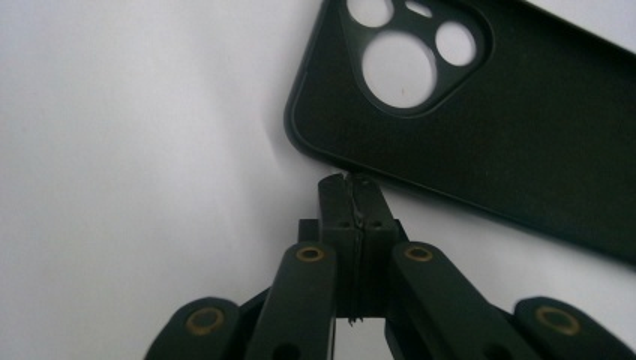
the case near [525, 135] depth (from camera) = 12 centimetres
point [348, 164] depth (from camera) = 11 centimetres
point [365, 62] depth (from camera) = 12 centimetres
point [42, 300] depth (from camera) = 10 centimetres
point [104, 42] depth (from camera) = 10 centimetres
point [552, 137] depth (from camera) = 13 centimetres
